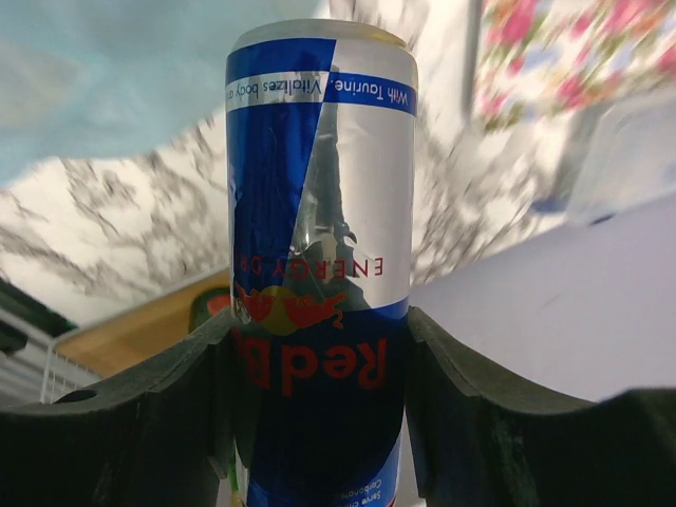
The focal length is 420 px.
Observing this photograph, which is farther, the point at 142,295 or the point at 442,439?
the point at 142,295

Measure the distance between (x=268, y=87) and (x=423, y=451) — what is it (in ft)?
0.309

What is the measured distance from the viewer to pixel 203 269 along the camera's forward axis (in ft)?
1.260

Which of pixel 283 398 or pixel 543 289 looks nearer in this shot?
pixel 283 398

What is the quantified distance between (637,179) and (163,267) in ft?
1.605

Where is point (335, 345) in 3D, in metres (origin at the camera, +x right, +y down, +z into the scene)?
(-0.001, 0.022, 0.101)

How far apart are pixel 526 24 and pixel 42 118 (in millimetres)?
310

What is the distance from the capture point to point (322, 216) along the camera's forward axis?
0.096m

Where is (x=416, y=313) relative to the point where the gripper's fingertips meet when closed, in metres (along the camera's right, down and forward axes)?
(0.029, -0.002, -0.022)

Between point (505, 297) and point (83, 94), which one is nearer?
point (83, 94)

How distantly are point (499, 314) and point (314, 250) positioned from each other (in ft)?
1.436

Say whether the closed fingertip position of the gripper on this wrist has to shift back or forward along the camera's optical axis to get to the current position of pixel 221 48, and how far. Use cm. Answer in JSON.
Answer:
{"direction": "forward", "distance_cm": 10.4}

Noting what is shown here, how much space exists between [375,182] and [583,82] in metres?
0.350

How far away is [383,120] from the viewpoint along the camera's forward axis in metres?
0.097

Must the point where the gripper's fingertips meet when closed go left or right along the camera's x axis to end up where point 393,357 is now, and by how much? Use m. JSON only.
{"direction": "right", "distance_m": 0.020}

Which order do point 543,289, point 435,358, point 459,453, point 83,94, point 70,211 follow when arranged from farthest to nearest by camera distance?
point 543,289 > point 70,211 > point 83,94 > point 435,358 > point 459,453

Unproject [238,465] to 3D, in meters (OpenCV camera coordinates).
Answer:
(-0.029, 0.059, 0.116)

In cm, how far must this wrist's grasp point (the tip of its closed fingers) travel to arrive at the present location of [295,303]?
5.1

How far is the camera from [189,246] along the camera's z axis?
36.0cm

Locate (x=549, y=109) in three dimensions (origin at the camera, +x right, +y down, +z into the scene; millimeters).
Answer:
(184, -129, 362)

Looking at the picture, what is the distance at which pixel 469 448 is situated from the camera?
6.5 centimetres

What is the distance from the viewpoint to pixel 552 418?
0.145ft

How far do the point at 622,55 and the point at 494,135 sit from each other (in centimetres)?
11.9

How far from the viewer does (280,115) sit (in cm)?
9.2

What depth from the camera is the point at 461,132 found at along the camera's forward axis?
1.176 ft

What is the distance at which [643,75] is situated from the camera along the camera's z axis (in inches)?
14.42

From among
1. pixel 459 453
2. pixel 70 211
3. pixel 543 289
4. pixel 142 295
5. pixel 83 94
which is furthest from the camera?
pixel 543 289
